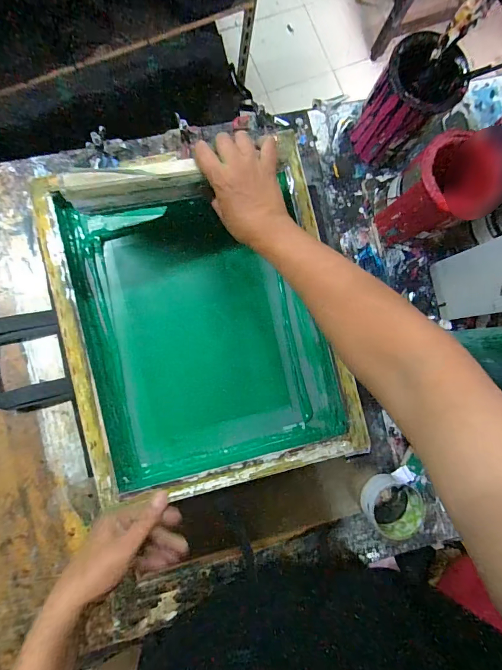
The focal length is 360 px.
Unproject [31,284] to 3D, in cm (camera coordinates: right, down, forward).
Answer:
(-34.2, -7.8, 55.6)

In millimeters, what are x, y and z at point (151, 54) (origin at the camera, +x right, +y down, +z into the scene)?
(-279, -786, 1005)

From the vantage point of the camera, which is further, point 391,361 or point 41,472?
point 41,472

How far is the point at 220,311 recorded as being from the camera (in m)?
0.581

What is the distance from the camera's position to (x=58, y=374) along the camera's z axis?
21.65 inches

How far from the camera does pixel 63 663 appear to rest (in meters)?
0.322

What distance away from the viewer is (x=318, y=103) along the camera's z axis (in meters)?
0.617

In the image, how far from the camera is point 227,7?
997 mm

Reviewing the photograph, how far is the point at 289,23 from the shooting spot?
1.521 meters

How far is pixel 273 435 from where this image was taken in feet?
1.887

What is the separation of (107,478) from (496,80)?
36.43 inches

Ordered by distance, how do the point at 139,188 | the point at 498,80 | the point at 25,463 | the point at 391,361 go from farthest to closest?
the point at 498,80, the point at 25,463, the point at 139,188, the point at 391,361

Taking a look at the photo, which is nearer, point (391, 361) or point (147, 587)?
point (391, 361)

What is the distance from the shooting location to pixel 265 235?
414mm

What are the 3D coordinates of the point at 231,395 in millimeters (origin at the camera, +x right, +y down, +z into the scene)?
(-32, 98, 579)

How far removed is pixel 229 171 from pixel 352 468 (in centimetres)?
48.6

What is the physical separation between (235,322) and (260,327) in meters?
0.041

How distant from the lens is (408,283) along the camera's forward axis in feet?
1.931

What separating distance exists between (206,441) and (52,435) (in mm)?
233

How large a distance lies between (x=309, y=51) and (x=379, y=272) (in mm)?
1494

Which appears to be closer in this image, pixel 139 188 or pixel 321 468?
pixel 139 188

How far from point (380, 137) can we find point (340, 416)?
0.439 metres

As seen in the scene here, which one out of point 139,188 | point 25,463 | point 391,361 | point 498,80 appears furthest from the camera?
point 498,80
